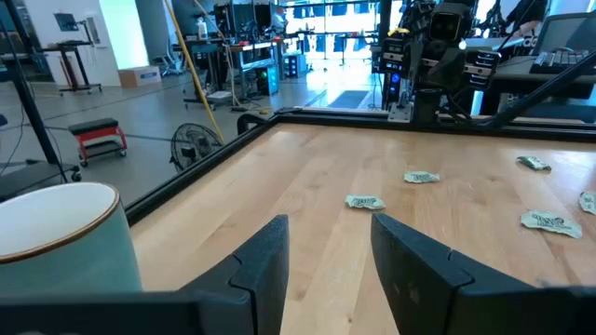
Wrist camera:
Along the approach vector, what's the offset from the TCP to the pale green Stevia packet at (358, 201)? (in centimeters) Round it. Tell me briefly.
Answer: Still 28 cm.
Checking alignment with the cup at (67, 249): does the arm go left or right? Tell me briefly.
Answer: Hmm, left.
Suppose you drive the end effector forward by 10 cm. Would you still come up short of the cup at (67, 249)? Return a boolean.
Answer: false
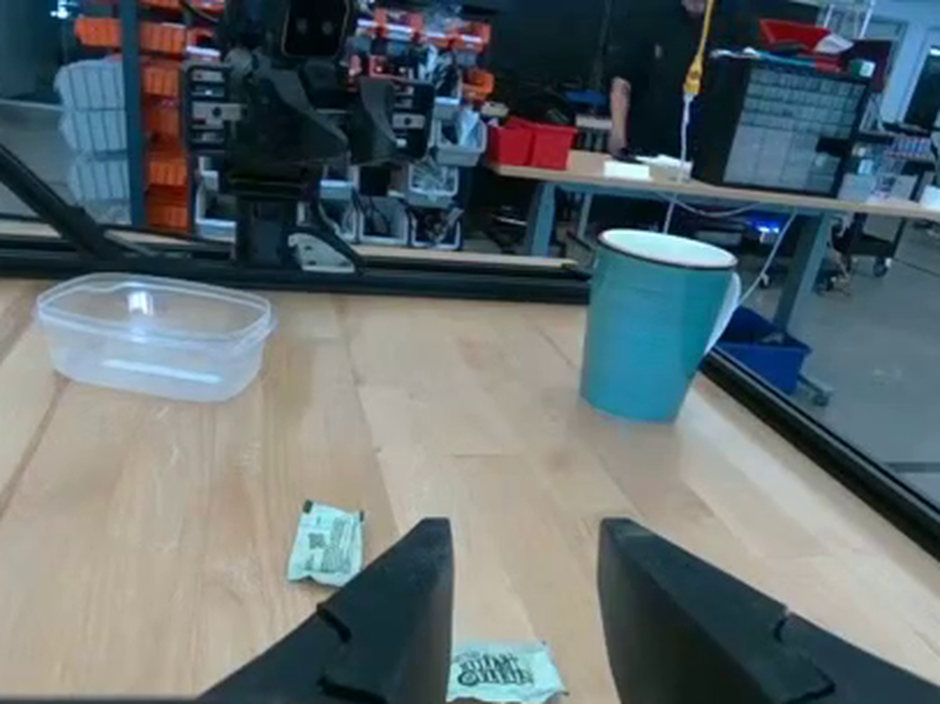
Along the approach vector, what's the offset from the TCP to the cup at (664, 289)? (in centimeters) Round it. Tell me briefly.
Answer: Still 39 cm.
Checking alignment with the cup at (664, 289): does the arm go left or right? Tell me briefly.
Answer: Hmm, right.
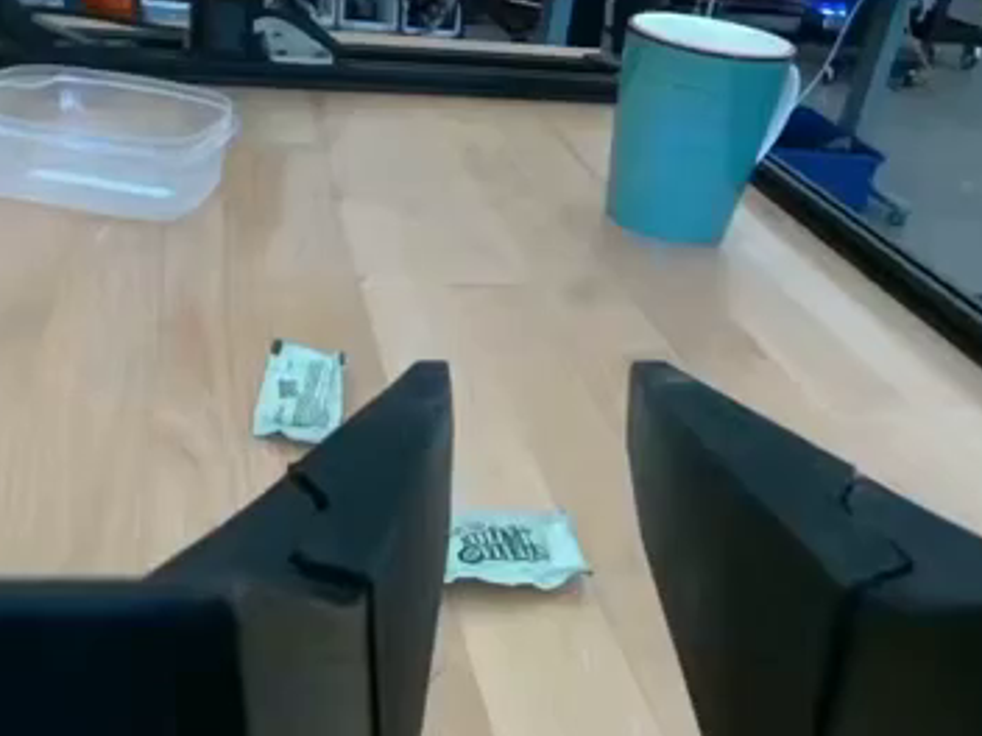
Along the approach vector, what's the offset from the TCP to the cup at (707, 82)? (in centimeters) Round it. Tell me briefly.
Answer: Still 39 cm.
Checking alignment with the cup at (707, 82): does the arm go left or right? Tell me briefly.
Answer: Hmm, right.
